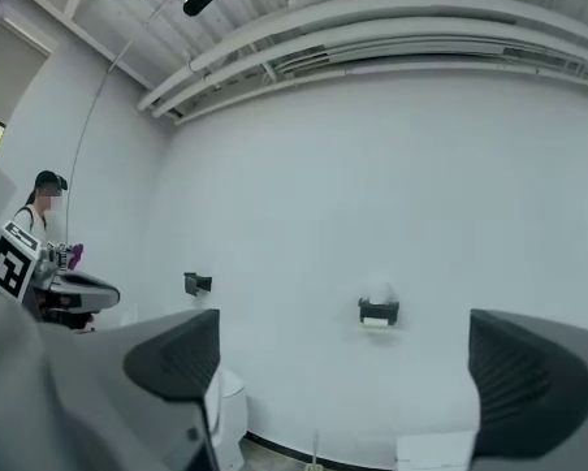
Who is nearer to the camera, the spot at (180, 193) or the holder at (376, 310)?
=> the holder at (376, 310)
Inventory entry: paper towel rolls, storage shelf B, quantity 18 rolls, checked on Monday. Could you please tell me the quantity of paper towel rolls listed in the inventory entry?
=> 18 rolls
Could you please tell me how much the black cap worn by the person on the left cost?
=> The photo can't show what the cap cost, so I can't tell.
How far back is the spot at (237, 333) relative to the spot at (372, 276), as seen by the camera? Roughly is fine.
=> About 12 inches.
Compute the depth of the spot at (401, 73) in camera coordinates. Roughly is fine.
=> Maybe 34 inches.
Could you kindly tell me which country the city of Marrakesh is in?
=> Morocco
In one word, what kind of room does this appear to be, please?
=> Bathroom
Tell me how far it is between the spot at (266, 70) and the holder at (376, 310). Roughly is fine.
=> My estimate is 65 inches.
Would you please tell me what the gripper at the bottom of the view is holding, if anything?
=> Nothing, it looks empty
